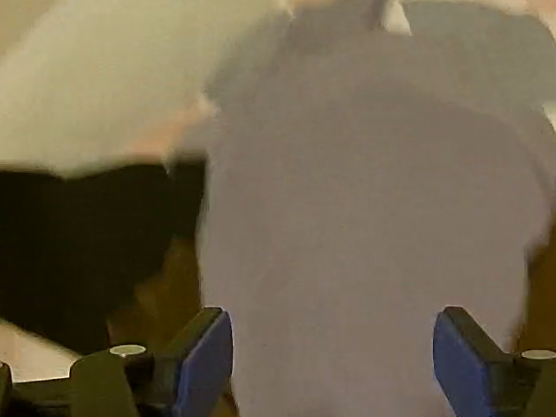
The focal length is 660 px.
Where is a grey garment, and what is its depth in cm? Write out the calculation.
Location: (374, 194)
Opposite edges: (199, 253), (526, 292)
Span in pixels = √((526 - 199)² + (292 - 253)²) = 329 px
Real span ≈ 15.8 cm
Depth = focal length × real span / span in pixels = 660 × 15.8 / 329 = 31.7 cm
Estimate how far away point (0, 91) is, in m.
0.70
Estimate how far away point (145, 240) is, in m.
0.56
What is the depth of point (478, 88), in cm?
38.6
